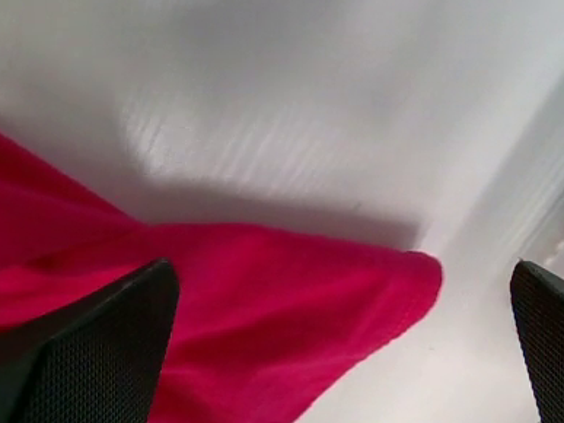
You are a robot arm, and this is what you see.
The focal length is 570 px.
The spot at pixel [325, 167] sits deeper in the scene than the spot at pixel [54, 105], by four centimetres.
The actual distance between the spot at pixel [563, 229] and the spot at pixel [118, 301] is close to twenty centimetres.
The spot at pixel [289, 40] appears at a camera distance of fifteen centimetres.
Along the camera's viewing axis, the spot at pixel [118, 301] is twelve centimetres out.
The depth of the spot at pixel [532, 172] is twenty-two centimetres.
